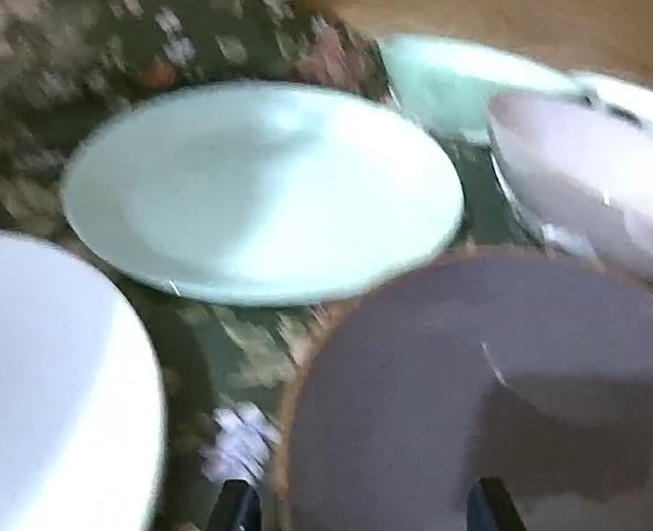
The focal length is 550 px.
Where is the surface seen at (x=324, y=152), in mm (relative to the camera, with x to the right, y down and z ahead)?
(-1, -62, 299)

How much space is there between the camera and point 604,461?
147 millimetres

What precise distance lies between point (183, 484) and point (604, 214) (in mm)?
171

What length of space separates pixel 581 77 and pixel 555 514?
39.3 cm

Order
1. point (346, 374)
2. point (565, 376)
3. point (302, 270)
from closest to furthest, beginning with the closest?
point (346, 374)
point (565, 376)
point (302, 270)

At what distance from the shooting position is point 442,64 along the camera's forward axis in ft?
1.322

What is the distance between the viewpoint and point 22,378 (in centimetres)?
15.9

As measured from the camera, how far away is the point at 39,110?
0.900ft

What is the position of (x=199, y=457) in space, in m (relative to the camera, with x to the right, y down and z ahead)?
(-0.036, 0.053, 0.145)

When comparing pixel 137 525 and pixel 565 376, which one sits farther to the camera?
pixel 565 376

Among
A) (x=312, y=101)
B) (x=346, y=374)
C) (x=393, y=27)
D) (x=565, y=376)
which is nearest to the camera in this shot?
(x=346, y=374)

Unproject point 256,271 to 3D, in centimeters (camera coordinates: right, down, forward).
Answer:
(-2.8, 0.2, 21.7)

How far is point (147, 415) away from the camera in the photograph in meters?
0.134

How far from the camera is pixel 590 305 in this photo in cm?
18.5

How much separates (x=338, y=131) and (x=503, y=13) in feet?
0.730

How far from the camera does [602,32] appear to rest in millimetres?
428

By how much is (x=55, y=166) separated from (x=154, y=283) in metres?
0.128

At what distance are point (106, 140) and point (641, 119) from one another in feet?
1.089

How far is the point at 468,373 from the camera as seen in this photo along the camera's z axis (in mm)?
161

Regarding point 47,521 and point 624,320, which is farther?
point 624,320

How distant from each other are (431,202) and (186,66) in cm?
16.2

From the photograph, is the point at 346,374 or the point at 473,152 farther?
the point at 473,152

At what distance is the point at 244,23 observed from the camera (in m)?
0.300
